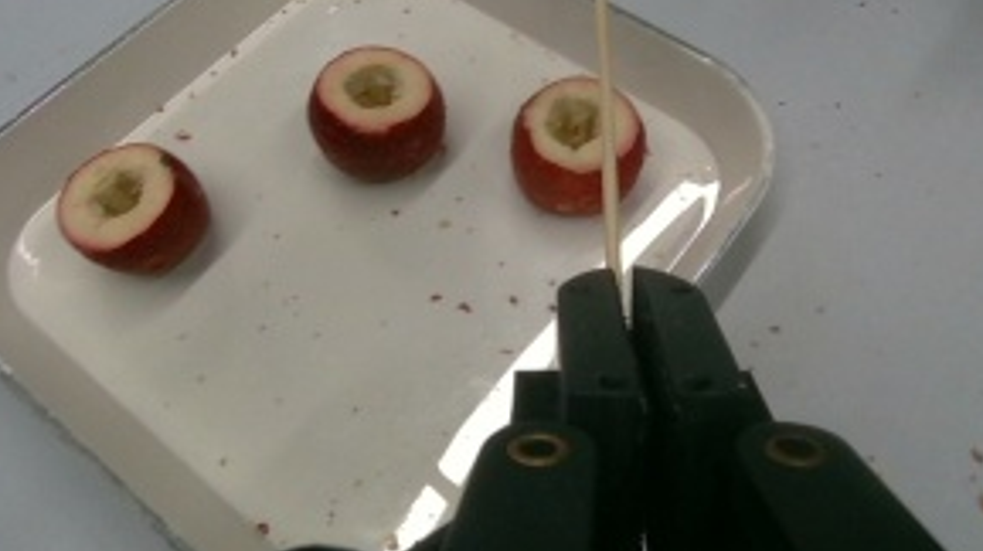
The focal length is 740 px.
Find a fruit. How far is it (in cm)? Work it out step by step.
Pixel: (134, 212)
Edges: (85, 162), (182, 258)
Span in pixels = sqrt((182 - 85)^2 + (258 - 162)^2) = 136 px
Physical span: about 3.1 cm
Distance from the camera = focal length * physical span / span in pixels = 740 * 3.1 / 136 = 16.9 cm
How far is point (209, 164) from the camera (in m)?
0.184
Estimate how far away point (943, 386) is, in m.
0.158
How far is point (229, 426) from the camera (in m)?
0.155
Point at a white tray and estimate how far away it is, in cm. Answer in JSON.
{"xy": [273, 382], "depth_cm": 15.8}
